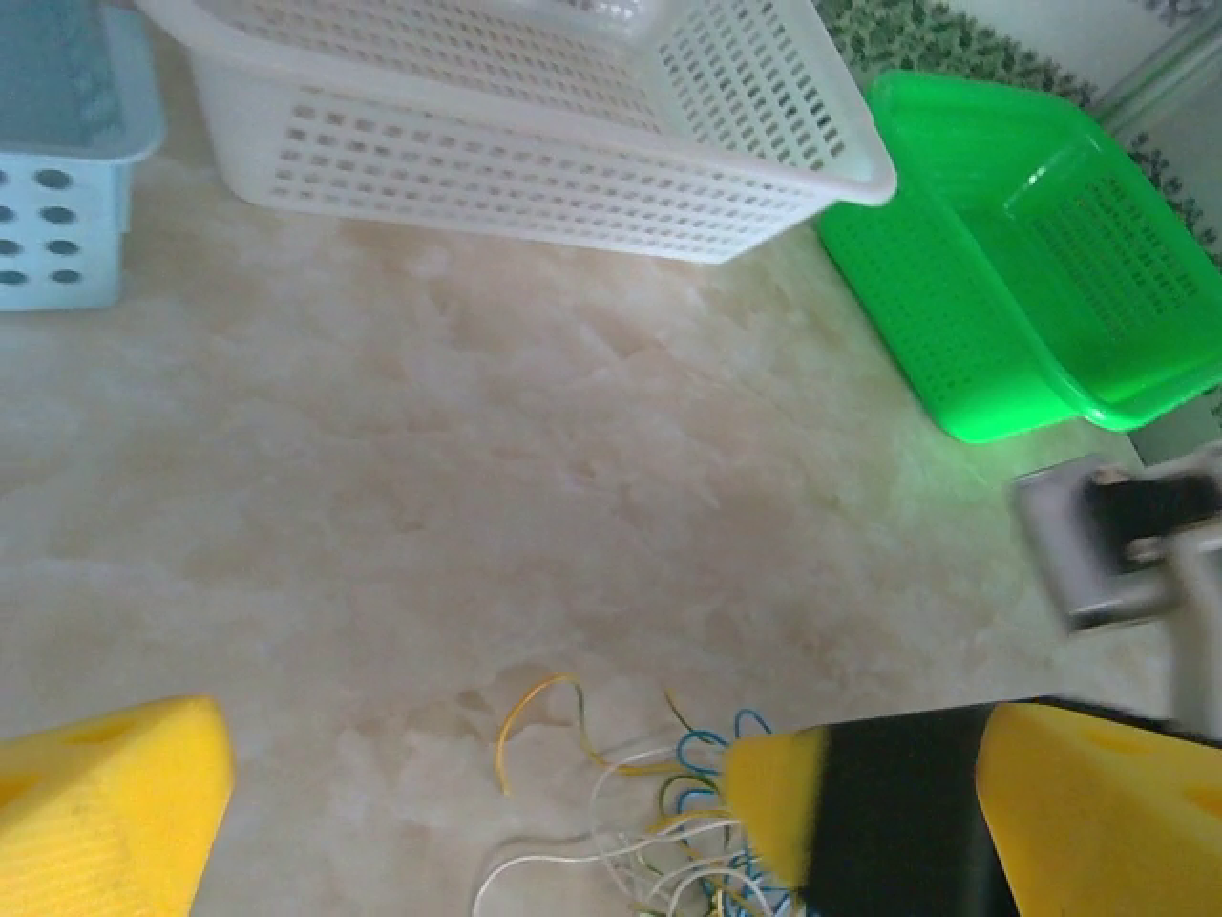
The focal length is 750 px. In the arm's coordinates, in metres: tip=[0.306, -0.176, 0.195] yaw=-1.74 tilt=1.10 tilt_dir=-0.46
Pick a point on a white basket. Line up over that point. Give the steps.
White basket: at (600, 144)
Going straight down, the gripper lands at: (311, 851)
Gap right in the image ≈ 0.039 m
Gap up in the image ≈ 0.242 m
Image right, in the arm's axes = (cos(yaw), sin(yaw)) = (cos(-1.74), sin(-1.74)) = (-0.168, -0.986)
Image up, in the arm's axes = (-sin(yaw), cos(yaw)) = (0.986, -0.168)
Move = gap right × image right + gap up × image up = 0.039 × (-0.168, -0.986) + 0.242 × (0.986, -0.168) = (0.232, -0.079) m
New position = tip + move = (0.306, -0.176) + (0.232, -0.079) = (0.538, -0.255) m
Distance to move = √(0.232² + (-0.079)²) = 0.245 m
Lined up before moving (within 0.02 m)? 0.245 ≥ 0.02, so no
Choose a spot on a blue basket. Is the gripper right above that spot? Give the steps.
Blue basket: at (48, 75)
Going straight down, the gripper lands at: (311, 851)
Gap right in the image ≈ -0.160 m
Gap up in the image ≈ 0.268 m
Image right, in the arm's axes = (cos(yaw), sin(yaw)) = (cos(-1.74), sin(-1.74)) = (-0.168, -0.986)
Image up, in the arm's axes = (-sin(yaw), cos(yaw)) = (0.986, -0.168)
Move = gap right × image right + gap up × image up = -0.160 × (-0.168, -0.986) + 0.268 × (0.986, -0.168) = (0.291, 0.113) m
New position = tip + move = (0.306, -0.176) + (0.291, 0.113) = (0.597, -0.063) m
Distance to move = √(0.291² + 0.113²) = 0.312 m
Lined up (within 0.02 m)? 0.312 ≥ 0.02, so no
